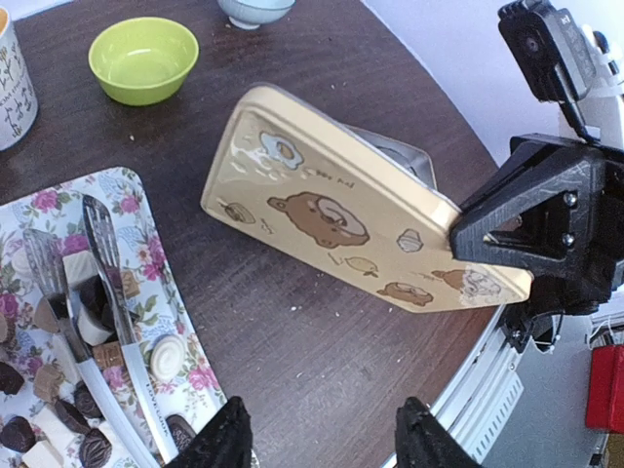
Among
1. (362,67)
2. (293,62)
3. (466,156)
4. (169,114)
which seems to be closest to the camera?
(169,114)

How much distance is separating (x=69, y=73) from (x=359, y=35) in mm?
447

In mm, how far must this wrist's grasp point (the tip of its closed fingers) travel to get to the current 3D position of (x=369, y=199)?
93

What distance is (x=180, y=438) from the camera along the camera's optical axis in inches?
8.02

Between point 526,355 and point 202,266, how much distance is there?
1.528 feet

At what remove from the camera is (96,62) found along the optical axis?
23.4 centimetres

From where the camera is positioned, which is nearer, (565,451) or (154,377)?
(154,377)

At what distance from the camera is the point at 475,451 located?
0.33m

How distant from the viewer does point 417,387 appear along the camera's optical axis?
324 millimetres

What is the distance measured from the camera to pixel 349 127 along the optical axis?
39.7cm

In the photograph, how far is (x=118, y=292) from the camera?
0.20 m

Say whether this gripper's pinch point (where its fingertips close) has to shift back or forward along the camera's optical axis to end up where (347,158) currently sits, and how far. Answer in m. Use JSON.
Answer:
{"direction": "forward", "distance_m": 0.039}

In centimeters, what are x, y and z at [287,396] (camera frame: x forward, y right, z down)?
(26.7, -2.9, 13.4)

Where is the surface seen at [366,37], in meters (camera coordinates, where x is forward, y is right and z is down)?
(0.493, 0.080, -0.359)

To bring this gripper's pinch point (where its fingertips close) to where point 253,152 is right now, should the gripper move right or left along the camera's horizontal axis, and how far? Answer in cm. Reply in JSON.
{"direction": "left", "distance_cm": 3.2}

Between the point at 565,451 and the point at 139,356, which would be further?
the point at 565,451

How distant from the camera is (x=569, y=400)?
17.37 inches

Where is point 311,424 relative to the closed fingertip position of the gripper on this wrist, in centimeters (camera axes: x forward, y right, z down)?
(17.4, -0.9, 11.1)

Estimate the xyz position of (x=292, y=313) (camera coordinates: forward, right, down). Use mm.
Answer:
(294, -25, 64)

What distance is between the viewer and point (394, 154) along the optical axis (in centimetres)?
41.2

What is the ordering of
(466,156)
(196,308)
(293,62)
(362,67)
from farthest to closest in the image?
1. (466,156)
2. (362,67)
3. (293,62)
4. (196,308)

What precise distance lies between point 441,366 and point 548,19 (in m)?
0.35

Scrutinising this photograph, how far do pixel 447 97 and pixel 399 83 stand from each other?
116 mm

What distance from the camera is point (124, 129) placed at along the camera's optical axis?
27.5 cm

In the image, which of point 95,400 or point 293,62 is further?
point 293,62

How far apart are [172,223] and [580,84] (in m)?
0.31

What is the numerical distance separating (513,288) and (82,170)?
0.35 m
